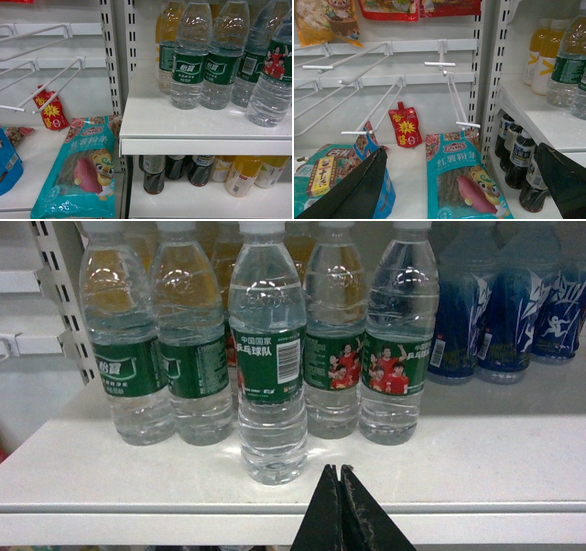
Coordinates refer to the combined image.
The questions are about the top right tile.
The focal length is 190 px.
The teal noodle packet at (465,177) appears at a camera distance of 19 in.
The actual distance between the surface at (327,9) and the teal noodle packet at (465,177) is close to 21 in.
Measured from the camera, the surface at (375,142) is 17 in away.
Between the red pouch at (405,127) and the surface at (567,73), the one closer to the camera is the surface at (567,73).
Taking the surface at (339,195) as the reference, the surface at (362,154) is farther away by 12 in.
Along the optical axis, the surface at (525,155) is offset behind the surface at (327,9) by 3 in.
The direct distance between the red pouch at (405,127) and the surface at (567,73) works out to 20 in.
